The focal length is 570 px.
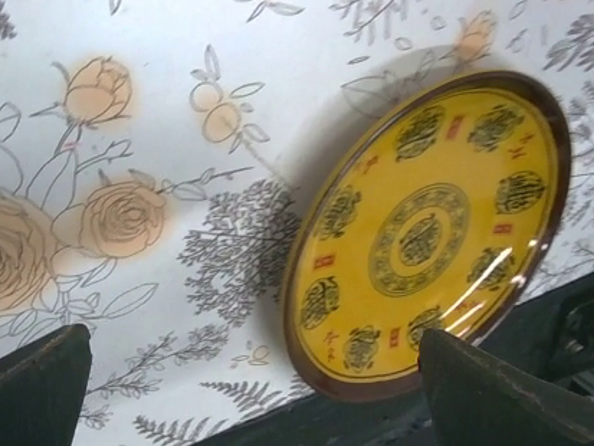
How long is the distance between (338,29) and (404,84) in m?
0.037

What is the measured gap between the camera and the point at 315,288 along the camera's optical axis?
225 mm

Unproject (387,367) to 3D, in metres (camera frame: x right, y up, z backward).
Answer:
(0.043, -0.069, -0.268)

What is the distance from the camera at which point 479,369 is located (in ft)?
0.367

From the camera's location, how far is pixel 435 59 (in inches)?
8.34

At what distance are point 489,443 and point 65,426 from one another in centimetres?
9.3

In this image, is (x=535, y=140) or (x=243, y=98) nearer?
(x=243, y=98)

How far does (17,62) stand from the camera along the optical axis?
138mm

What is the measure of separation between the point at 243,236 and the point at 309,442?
138 millimetres

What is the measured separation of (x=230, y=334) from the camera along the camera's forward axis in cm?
21.8

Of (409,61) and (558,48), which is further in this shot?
(558,48)

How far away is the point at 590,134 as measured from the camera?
0.288 meters

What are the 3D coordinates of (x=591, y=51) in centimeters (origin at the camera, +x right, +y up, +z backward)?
(12.7, 7.4, -25.9)

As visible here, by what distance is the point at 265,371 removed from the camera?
0.784ft

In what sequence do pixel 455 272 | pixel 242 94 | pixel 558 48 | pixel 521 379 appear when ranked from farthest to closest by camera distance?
pixel 455 272
pixel 558 48
pixel 242 94
pixel 521 379

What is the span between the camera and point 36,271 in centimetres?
16.4

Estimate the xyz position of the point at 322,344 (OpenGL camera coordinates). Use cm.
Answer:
(1.1, -5.2, -23.9)

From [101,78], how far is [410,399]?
246 mm

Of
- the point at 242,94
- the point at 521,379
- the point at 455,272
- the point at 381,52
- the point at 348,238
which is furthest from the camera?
the point at 455,272

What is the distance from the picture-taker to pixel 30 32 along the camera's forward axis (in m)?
0.137

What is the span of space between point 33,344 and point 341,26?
131 millimetres

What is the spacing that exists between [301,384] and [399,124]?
126 millimetres

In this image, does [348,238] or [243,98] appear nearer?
[243,98]
